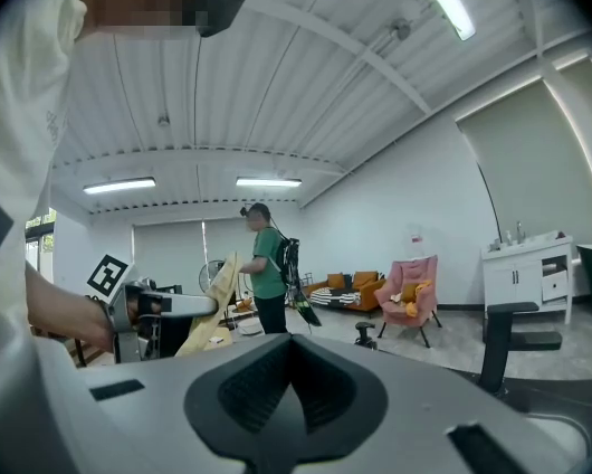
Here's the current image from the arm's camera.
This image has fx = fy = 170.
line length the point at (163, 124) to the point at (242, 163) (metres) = 1.25
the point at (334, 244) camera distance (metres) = 4.02
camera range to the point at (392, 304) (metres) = 1.71
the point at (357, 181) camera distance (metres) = 3.31
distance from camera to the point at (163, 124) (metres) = 1.48
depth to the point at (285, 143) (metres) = 2.52
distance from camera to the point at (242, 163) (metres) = 2.47
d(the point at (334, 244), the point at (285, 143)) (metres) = 2.50
